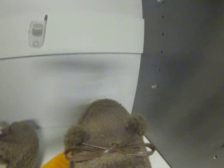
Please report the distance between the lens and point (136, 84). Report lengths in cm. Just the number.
27.5
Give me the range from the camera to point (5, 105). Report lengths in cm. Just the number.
19.6
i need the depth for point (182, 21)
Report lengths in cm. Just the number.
15.5
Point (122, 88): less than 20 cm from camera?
No
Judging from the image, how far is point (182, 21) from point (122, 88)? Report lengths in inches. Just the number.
6.6
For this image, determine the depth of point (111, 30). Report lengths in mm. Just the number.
217
